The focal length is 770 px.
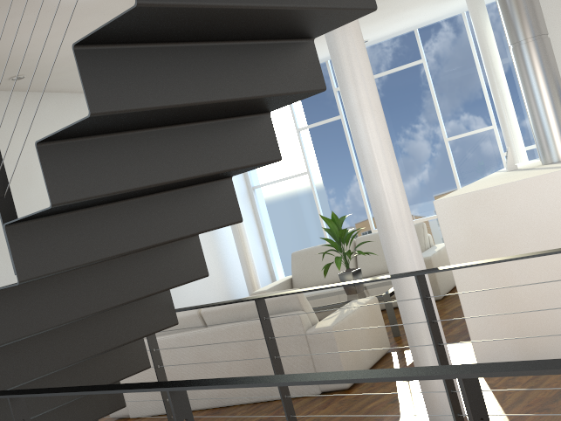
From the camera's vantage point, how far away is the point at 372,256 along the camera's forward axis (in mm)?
6697

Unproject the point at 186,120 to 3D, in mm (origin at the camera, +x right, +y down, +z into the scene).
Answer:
(-275, -261, 2238)

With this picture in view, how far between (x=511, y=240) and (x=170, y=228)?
73.3 inches

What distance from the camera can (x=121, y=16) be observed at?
1611mm

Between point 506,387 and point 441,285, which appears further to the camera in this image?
point 441,285

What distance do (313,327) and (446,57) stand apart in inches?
188

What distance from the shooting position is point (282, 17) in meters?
2.02

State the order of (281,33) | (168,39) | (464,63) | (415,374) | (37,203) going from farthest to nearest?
1. (464,63)
2. (37,203)
3. (281,33)
4. (168,39)
5. (415,374)

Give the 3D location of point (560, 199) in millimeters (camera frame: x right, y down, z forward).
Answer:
(1252, -50, 3582)

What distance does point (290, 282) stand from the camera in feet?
23.1

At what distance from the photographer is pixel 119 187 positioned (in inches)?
81.0

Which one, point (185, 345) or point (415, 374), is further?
point (185, 345)

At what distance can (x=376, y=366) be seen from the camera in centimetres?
442

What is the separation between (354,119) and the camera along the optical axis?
318cm

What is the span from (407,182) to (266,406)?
468cm

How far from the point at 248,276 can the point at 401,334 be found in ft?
10.5

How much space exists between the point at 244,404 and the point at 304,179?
15.7 feet

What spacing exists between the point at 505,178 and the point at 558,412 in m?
1.51

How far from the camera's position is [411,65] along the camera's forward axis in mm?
8197

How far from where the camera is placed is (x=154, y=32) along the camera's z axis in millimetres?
1819

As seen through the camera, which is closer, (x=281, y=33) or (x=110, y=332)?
(x=281, y=33)

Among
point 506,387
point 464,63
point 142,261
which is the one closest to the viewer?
point 142,261

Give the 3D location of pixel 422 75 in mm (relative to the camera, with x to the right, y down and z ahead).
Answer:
(1476, -1407, 8195)
